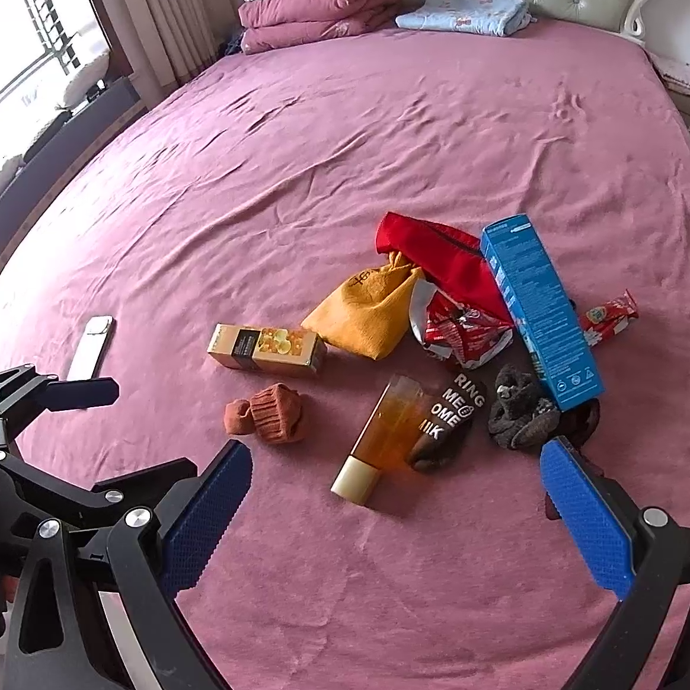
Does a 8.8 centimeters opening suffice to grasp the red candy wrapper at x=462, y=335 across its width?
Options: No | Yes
Yes
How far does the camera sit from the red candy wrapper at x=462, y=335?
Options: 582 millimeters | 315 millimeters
315 millimeters
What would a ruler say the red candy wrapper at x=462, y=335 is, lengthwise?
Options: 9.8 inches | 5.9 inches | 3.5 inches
3.5 inches
